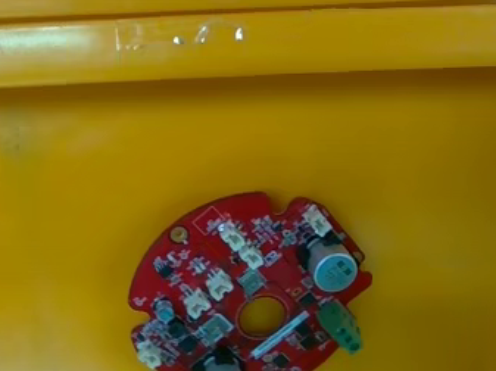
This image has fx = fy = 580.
Pretend the robot grabs the green connector and brings it to the circuit board at (195, 287). Does the gripper carry it left or right in the frame?
A: right
B: left

B

Would the green connector be too wide for fingers opened to 3 cm?
A: No
B: Yes

A

